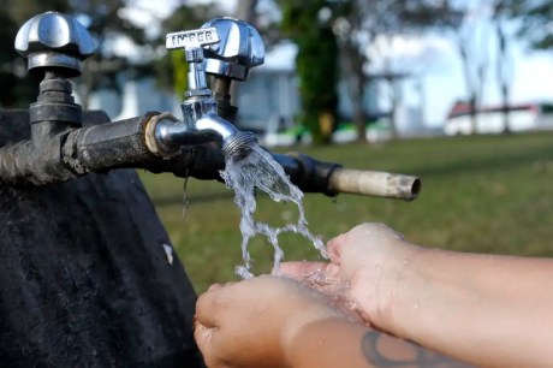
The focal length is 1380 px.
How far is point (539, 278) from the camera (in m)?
1.019
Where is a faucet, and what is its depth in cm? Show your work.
Location: (198, 104)
Opposite edges: (194, 30), (201, 143)
Size in the image = √((201 − 194)² + (143 − 30)²) = 113 px
True size ≈ 8.8 cm
Depth = focal length × true size ÷ size in the image = 1380 × 8.8 ÷ 113 = 107.5 cm
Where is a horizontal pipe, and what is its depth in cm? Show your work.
Location: (374, 184)
Opposite edges: (328, 179), (420, 188)
Size in the image = √((420 − 328)² + (188 − 179)²) = 92 px
True size ≈ 8.8 cm
Depth = focal length × true size ÷ size in the image = 1380 × 8.8 ÷ 92 = 132.0 cm
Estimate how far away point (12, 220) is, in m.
1.201
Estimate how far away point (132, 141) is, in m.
1.104
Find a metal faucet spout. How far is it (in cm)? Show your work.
Location: (201, 135)
Opposite edges: (154, 131), (254, 138)
Size in the image = √((254 − 154)² + (138 − 131)²) = 100 px
True size ≈ 7.7 cm
Depth = focal length × true size ÷ size in the image = 1380 × 7.7 ÷ 100 = 106.3 cm
